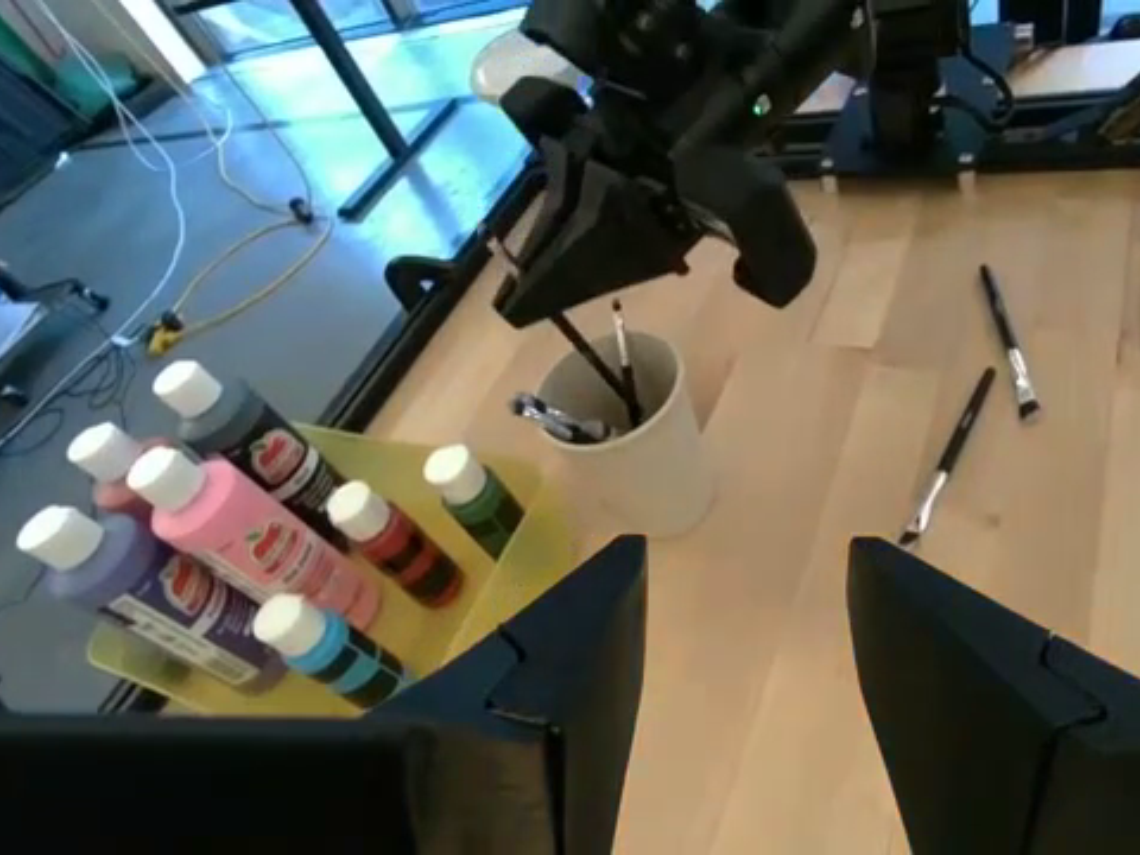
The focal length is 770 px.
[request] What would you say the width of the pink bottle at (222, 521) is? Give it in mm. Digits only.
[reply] 46
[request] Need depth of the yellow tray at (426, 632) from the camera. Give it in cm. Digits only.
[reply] 47.1
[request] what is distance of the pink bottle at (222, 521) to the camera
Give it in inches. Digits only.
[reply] 15.4
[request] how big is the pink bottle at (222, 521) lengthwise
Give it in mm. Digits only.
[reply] 160
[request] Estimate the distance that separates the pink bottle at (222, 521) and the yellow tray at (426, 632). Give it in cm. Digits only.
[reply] 13.7
